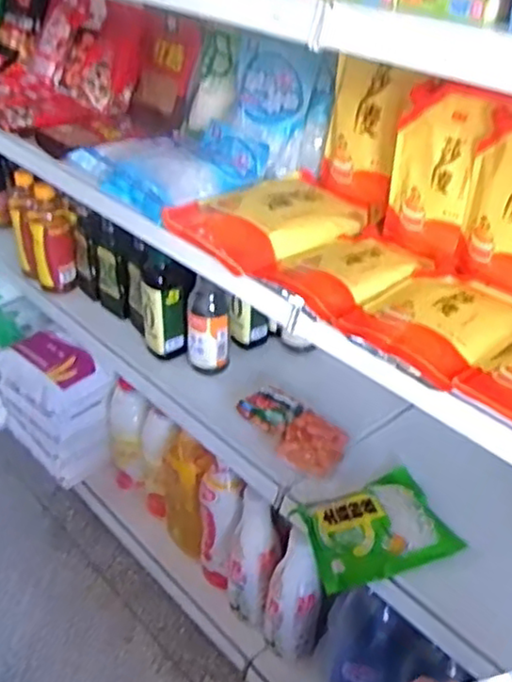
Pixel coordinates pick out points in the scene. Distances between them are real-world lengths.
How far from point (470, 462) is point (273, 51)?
2.197 feet

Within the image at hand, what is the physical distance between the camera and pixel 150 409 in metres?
1.304

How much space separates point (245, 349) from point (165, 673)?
0.648 m

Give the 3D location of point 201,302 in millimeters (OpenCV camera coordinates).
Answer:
(-85, -59, 1053)

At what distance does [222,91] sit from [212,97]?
0.092 feet

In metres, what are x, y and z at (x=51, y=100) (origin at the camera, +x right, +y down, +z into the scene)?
(-0.422, -0.495, 1.411)

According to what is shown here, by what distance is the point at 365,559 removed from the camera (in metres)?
0.818

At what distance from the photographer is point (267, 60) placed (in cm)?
97.9

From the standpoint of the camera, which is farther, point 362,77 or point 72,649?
point 72,649

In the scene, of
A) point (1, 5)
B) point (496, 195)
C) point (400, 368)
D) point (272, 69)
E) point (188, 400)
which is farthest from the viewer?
point (1, 5)

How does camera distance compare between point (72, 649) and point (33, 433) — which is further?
point (33, 433)

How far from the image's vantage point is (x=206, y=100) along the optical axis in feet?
3.844

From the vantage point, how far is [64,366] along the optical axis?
137.2cm

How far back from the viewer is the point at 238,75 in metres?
1.049

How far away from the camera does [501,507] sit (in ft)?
3.236

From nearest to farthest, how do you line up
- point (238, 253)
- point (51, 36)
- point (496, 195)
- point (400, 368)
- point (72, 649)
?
point (400, 368)
point (496, 195)
point (238, 253)
point (72, 649)
point (51, 36)

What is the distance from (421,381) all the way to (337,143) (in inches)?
17.77

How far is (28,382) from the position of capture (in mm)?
1411

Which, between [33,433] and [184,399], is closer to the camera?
[184,399]

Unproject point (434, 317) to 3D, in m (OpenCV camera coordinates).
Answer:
(0.182, -0.023, 0.682)

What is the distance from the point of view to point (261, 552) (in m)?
1.083

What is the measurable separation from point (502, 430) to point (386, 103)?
49.5 centimetres

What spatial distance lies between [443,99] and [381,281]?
0.217 meters
